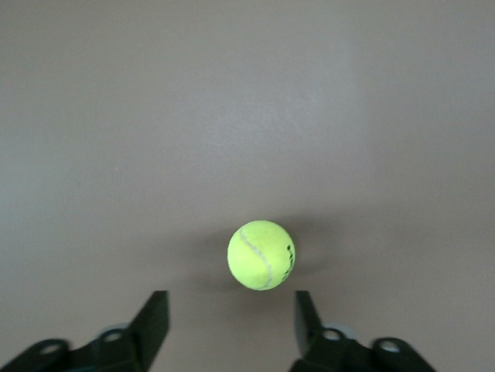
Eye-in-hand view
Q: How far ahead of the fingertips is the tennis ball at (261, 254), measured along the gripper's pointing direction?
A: 9.7 centimeters.
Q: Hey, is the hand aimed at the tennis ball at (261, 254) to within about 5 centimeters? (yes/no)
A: Yes.
